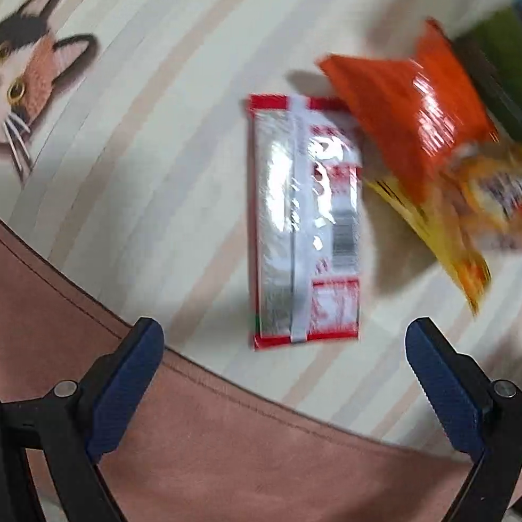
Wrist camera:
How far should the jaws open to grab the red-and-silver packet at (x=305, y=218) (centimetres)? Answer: about 5.8 centimetres
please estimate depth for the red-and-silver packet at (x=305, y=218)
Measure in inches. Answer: about 6.6 inches
